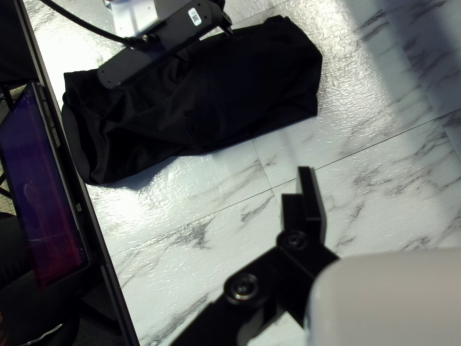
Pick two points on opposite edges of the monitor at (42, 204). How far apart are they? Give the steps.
Actual span: about 33.8 cm
Opposite edges: (14, 107), (64, 277)
Apparent span = sqrt((64 - 14)^2 + (277 - 107)^2) = 177 px
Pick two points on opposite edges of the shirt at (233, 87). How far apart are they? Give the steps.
Actual span: about 44.7 cm
Opposite edges: (72, 132), (321, 64)
Apparent span = sqrt((321 - 72)^2 + (132 - 64)^2) = 258 px
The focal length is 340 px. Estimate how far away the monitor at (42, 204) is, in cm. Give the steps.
Distance = focal length * actual span / apparent span = 340 * 33.8 / 177 = 64.9 cm
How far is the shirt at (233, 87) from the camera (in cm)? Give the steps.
Distance = focal length * actual span / apparent span = 340 * 44.7 / 258 = 58.9 cm
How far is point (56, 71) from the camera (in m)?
0.635
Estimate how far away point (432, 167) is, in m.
0.562
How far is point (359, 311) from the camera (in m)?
0.068
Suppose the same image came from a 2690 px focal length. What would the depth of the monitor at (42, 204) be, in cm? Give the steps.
Distance = focal length * actual span / apparent span = 2690 * 33.8 / 177 = 513.7 cm
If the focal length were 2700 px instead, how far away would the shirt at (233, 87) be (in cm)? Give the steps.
Distance = focal length * actual span / apparent span = 2700 * 44.7 / 258 = 467.8 cm
